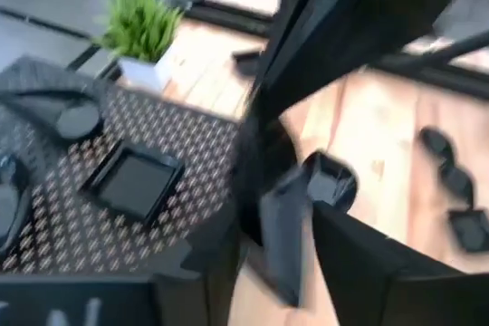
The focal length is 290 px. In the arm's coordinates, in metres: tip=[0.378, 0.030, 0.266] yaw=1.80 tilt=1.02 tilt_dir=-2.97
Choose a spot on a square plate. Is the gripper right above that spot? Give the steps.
Square plate: at (129, 186)
Going straight down, the gripper lands at: (271, 236)
Offset right in the picture ≈ -0.101 m
Offset up in the picture ≈ 0.083 m
Picture right, in the arm's axes = (cos(yaw), sin(yaw)) = (cos(1.80), sin(1.80)) = (-0.227, 0.974)
Picture up, in the arm's axes = (-sin(yaw), cos(yaw)) = (-0.974, -0.227)
Move = offset right · picture right + offset up · picture up = -0.101 · (-0.227, 0.974) + 0.083 · (-0.974, -0.227) = (-0.058, -0.117) m
Goal = tip + move = (0.378, 0.030) + (-0.058, -0.117) = (0.320, -0.087) m
Distance to move = √((-0.058)² + (-0.117)²) = 0.131 m
Lined up (within 0.02 m)? 0.131 ≥ 0.02, so no
